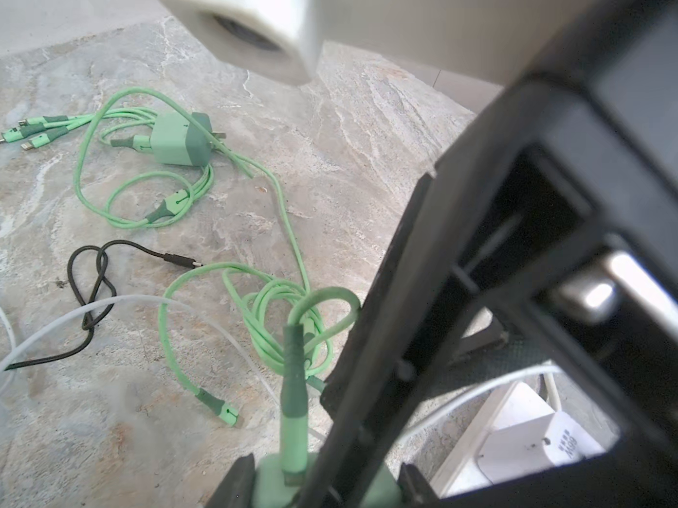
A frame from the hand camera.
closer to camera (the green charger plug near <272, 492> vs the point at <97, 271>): The green charger plug near <272, 492>
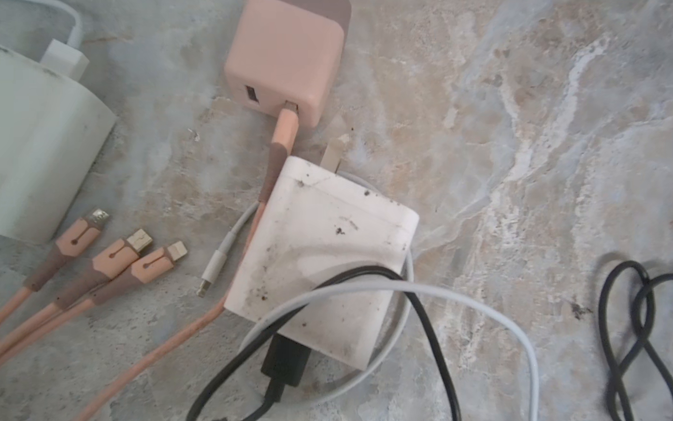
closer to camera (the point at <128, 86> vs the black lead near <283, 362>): The black lead near <283, 362>
